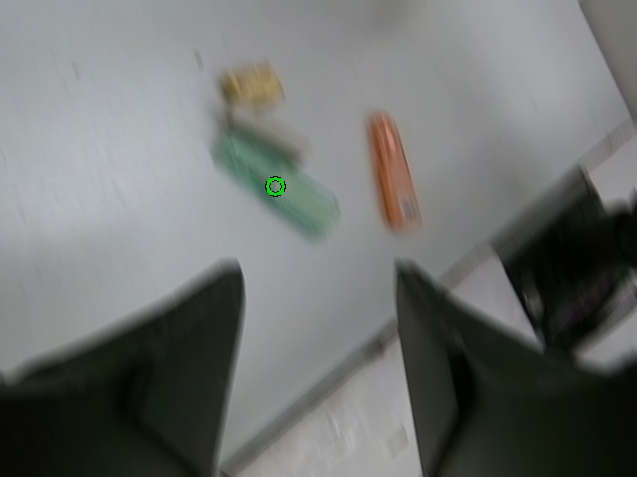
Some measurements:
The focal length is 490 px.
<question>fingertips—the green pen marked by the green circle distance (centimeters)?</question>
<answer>Approximately 15.2 cm.</answer>
